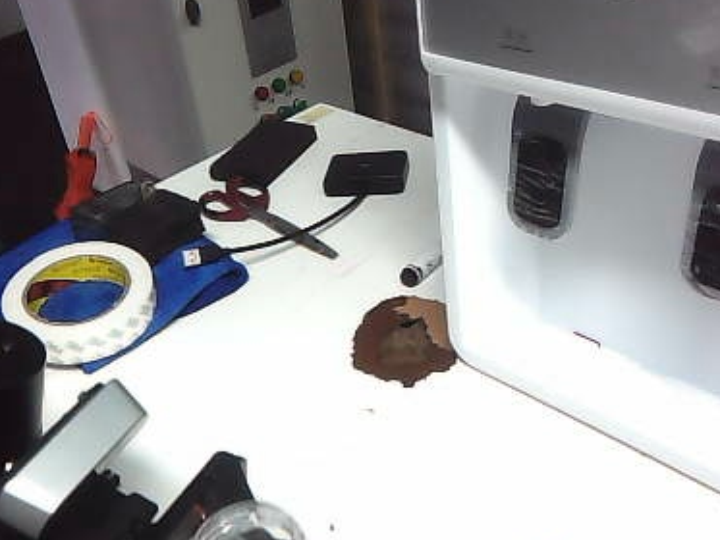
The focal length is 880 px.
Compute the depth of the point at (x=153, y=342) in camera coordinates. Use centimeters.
66.6cm
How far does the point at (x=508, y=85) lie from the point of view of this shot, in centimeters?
43.8cm
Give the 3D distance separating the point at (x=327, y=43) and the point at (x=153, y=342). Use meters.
1.625m
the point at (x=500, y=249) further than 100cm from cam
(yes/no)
no
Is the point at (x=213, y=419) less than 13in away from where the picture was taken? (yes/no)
no
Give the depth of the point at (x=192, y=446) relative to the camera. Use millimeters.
566mm
